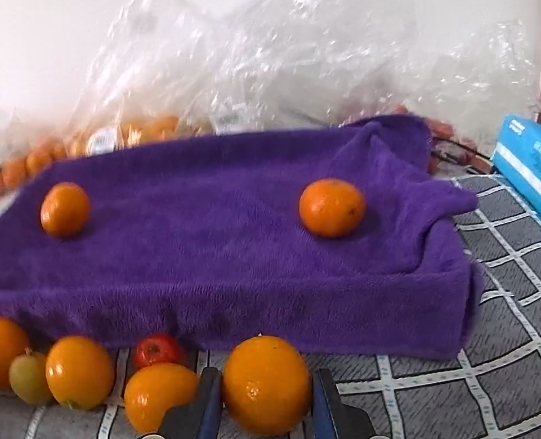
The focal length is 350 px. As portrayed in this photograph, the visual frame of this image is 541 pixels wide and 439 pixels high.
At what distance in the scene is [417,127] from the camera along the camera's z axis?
0.300 m

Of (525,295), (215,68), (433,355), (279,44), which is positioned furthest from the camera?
(215,68)

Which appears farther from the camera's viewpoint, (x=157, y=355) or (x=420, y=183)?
(x=420, y=183)

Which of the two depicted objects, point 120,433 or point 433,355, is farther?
point 433,355

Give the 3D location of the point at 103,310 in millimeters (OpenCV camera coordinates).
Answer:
(-77, 39, 143)

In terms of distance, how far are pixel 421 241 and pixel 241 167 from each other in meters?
0.180

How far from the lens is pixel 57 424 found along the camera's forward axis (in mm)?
118

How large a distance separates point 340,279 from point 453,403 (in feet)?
0.245

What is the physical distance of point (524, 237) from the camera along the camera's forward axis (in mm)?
202

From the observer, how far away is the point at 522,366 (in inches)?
4.73

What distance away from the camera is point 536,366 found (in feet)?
0.382

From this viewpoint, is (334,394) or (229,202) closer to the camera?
(334,394)

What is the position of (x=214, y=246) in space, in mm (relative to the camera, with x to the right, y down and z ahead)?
(-35, 17, 218)

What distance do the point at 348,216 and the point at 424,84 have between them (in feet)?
0.926

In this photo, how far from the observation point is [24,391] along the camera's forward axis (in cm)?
11.9

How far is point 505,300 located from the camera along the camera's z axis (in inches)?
6.02

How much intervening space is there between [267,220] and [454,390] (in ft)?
0.516

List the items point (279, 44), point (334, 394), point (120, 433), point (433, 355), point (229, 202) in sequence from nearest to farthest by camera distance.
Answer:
point (334, 394) < point (120, 433) < point (433, 355) < point (229, 202) < point (279, 44)

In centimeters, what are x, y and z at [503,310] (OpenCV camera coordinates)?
(12.3, 4.1, 14.9)

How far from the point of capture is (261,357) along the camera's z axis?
108 millimetres

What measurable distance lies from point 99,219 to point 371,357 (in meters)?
0.232

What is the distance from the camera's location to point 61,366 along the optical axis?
12.1 cm

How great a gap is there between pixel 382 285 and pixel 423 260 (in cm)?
5.3
